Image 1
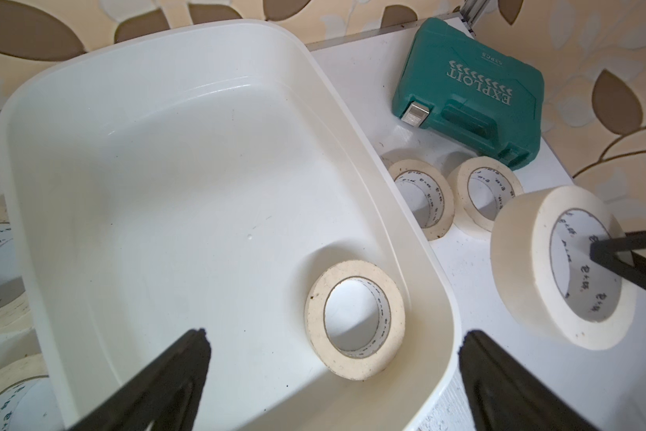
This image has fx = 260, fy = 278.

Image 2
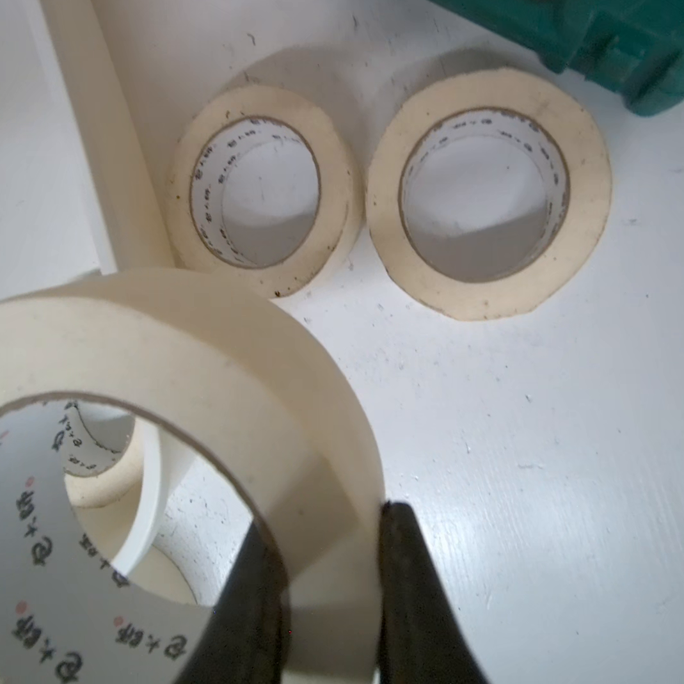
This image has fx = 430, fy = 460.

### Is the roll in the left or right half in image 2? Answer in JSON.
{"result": "right"}

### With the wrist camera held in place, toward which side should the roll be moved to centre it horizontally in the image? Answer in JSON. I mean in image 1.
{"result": "left"}

